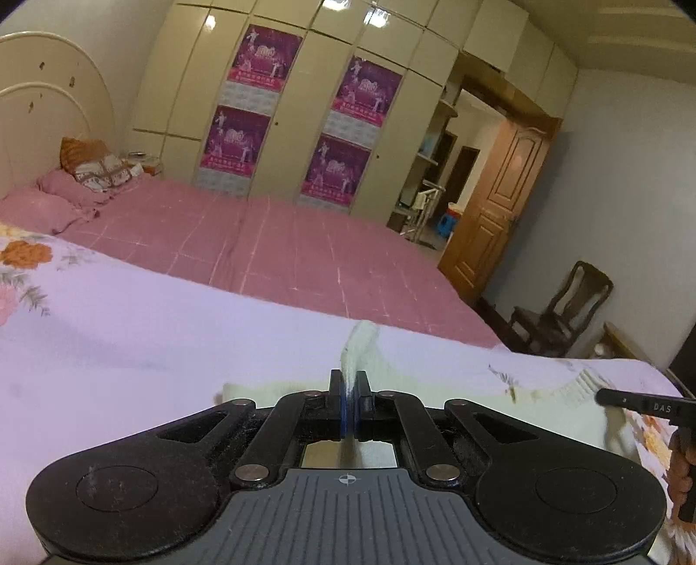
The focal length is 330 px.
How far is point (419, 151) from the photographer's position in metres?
2.522

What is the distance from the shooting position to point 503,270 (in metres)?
2.942

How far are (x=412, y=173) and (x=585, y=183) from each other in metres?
1.585

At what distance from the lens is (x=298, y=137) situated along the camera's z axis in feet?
6.773

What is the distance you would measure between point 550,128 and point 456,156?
120.94 inches

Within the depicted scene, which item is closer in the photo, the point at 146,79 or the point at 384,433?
the point at 384,433

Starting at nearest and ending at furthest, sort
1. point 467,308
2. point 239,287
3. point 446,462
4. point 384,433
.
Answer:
point 446,462 → point 384,433 → point 239,287 → point 467,308

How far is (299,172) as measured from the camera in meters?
2.180

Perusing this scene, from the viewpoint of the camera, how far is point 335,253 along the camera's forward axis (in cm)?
124.4

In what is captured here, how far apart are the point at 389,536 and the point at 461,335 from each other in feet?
3.390

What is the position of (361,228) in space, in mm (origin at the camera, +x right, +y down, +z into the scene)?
(76, -294, 1753)

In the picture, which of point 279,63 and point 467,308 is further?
point 279,63

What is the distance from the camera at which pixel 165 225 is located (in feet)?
3.387

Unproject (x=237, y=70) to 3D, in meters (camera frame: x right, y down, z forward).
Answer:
(-0.726, -1.419, 1.724)

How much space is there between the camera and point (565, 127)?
2.346 meters

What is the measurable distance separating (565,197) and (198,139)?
2.992m

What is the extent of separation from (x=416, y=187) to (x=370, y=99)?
103.7cm

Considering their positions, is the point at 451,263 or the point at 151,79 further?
the point at 451,263

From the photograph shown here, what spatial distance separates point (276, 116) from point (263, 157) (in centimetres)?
30.6

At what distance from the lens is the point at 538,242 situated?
2.597 metres

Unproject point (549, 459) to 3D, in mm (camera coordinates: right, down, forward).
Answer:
(46, 40, 55)

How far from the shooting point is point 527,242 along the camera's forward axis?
8.925ft

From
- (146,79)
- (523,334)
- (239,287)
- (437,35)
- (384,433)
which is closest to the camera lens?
(384,433)
